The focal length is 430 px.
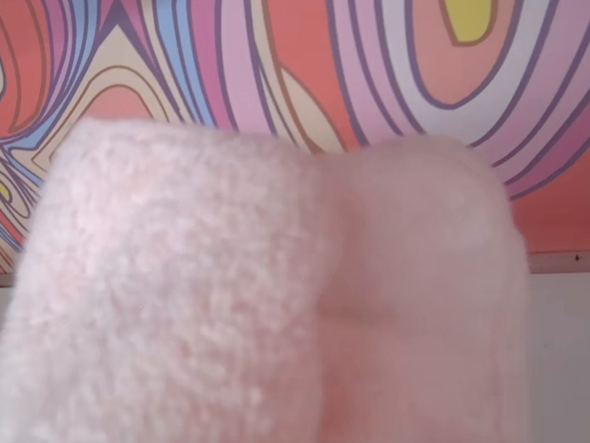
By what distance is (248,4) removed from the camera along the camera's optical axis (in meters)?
0.322

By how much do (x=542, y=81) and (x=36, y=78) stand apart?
0.398 m

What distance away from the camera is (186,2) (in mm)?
321

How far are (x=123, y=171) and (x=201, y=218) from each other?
0.055 feet

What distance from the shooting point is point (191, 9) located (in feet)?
1.065

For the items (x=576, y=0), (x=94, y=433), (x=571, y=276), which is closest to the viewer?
(x=94, y=433)

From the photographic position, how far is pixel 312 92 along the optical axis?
36.2 cm

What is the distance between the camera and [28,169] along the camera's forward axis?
434mm

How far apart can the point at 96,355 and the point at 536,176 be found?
0.401 m

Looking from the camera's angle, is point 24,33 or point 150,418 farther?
point 24,33

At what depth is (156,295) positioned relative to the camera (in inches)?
2.34

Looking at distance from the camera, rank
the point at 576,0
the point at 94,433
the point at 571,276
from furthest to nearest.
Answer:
1. the point at 571,276
2. the point at 576,0
3. the point at 94,433

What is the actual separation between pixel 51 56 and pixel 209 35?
0.147 metres

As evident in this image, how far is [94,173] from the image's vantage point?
0.069 m

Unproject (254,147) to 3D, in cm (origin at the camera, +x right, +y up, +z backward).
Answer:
(-0.7, 1.1, -7.2)

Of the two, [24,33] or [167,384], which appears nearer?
[167,384]

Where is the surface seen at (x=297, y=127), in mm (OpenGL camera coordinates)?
(-2, 73, -383)

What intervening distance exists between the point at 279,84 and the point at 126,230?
31.2 cm

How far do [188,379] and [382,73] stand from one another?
328 millimetres

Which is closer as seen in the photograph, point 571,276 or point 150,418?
point 150,418

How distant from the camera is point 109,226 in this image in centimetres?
6.6

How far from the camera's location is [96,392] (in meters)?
0.054

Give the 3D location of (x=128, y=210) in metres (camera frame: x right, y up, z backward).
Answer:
(-0.027, 0.002, -0.066)
